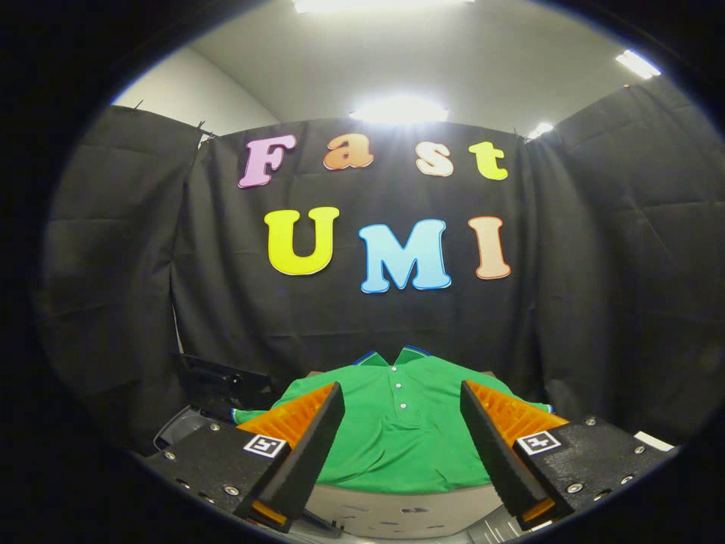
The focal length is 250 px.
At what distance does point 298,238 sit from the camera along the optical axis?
100.1 cm

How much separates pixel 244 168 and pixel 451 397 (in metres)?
1.290

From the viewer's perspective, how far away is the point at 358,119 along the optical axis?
105.5cm

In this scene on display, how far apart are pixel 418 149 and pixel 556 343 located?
1.124 metres

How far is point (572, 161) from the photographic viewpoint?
603 millimetres

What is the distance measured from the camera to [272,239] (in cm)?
99.6

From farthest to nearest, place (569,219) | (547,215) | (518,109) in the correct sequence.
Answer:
(518,109) → (547,215) → (569,219)

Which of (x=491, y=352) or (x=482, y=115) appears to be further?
(x=482, y=115)

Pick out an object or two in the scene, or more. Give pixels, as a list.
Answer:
- pale table (400, 508)

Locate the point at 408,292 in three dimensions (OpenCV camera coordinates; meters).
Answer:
(0.177, 0.088, 0.933)

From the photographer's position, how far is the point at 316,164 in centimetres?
103.1

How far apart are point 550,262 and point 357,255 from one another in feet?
2.525

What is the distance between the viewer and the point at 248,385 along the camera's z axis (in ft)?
1.515

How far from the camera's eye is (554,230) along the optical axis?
0.737m

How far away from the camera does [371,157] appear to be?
1.018 metres

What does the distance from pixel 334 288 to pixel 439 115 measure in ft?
8.410

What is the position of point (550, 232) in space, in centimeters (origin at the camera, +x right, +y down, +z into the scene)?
(72.7, -19.3, 75.6)

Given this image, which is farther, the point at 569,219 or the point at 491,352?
the point at 491,352
